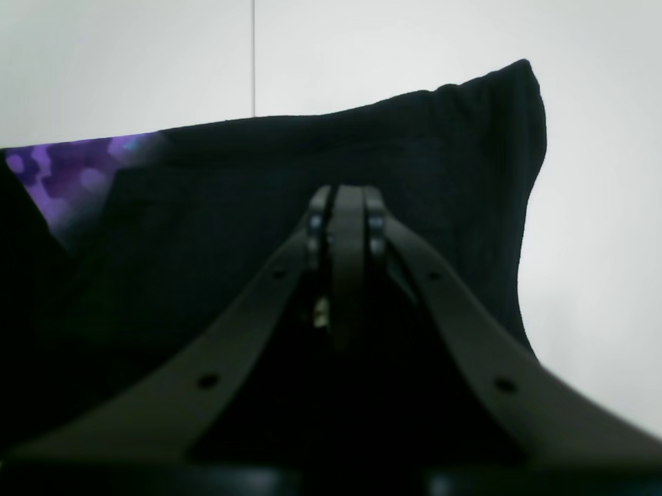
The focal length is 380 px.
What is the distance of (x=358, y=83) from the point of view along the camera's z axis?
197 millimetres

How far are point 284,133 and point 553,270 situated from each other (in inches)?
5.81

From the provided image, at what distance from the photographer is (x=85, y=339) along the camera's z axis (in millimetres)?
188

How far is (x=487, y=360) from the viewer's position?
0.06 m

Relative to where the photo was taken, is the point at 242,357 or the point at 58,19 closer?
the point at 242,357

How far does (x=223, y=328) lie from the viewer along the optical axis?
0.07 metres

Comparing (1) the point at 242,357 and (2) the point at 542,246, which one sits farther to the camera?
(2) the point at 542,246

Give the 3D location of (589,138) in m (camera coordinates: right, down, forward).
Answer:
(0.128, -0.054, 0.178)

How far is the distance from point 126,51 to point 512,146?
8.39 inches

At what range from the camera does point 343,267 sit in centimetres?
9.3

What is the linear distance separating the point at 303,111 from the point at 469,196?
0.10 meters

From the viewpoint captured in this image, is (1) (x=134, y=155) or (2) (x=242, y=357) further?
(1) (x=134, y=155)

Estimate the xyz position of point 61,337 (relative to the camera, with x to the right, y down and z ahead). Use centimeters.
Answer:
(-13.0, 4.3, 19.0)

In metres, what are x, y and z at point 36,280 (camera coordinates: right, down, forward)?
(-0.149, 0.017, 0.200)

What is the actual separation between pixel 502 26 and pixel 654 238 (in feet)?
0.42

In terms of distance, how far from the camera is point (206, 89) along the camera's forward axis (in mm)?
210

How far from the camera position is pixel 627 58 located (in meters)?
0.18

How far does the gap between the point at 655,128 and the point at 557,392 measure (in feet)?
0.62

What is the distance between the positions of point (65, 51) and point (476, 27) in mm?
230

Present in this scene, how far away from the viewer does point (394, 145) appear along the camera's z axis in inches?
6.86

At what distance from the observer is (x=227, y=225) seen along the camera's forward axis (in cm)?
18.5
